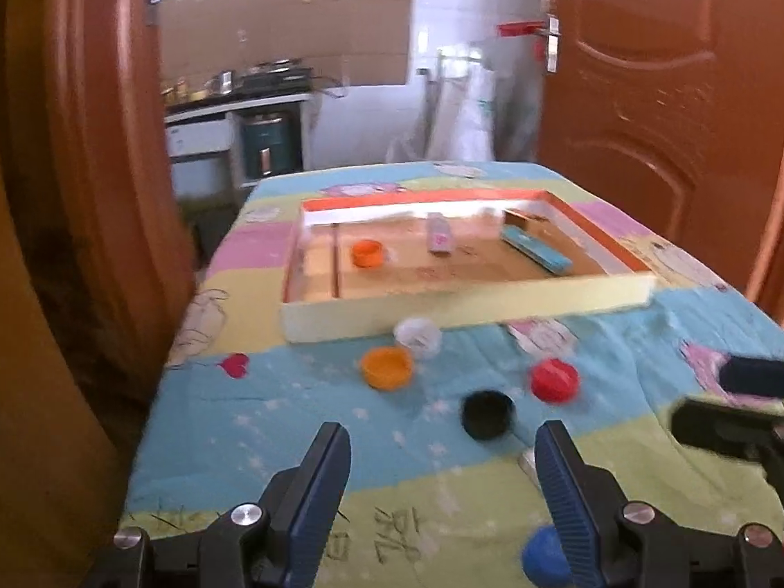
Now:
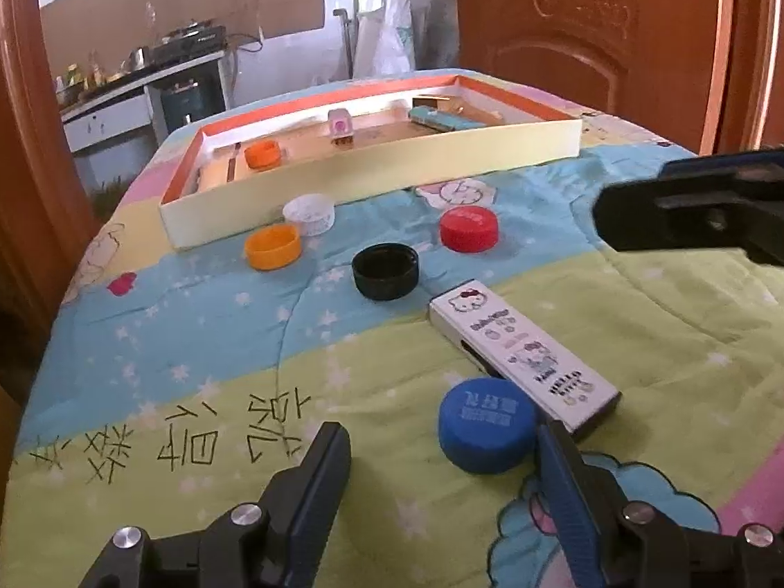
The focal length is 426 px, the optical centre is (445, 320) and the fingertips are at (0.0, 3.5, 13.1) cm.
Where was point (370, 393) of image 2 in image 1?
[474, 522]
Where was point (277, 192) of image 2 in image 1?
[388, 310]
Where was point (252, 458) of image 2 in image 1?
[379, 560]
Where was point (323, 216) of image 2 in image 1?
[430, 345]
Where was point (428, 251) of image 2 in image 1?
[520, 398]
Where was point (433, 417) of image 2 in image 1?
[520, 546]
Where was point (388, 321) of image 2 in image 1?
[488, 461]
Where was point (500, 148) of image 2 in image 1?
[583, 296]
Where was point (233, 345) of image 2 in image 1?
[355, 458]
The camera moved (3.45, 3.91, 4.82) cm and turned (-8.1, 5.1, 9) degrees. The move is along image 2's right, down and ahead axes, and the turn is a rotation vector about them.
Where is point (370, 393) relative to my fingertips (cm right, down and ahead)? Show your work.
In image 1: (474, 522)
Lens distortion: too large to triangulate
Depth ≈ 14.4 cm
Right of the camera = (x − centre x) × depth / focal length = (370 − 445) × 14.4 / 426 = -2.5 cm
Down from the camera = (y − centre y) × depth / focal length = (393 − 320) × 14.4 / 426 = 2.5 cm
From the fingertips = (right, down, depth) − fingertips = (-2.5, 2.5, 14.4) − (0.0, 3.5, 13.1) = (-2.5, -1.0, 1.3) cm
Is that point where the fingertips would close? no
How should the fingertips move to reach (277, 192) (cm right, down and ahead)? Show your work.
In image 1: (388, 310)
Lens distortion: too large to triangulate
Depth ≈ 23.2 cm
Right of the camera ≈ -10.0 cm
Down from the camera ≈ -7.7 cm
From the fingertips = (right, down, depth) − fingertips = (-10.0, -7.7, 23.2) − (0.0, 3.5, 13.1) = (-10.0, -11.2, 10.1) cm
Is that point where the fingertips would close? no
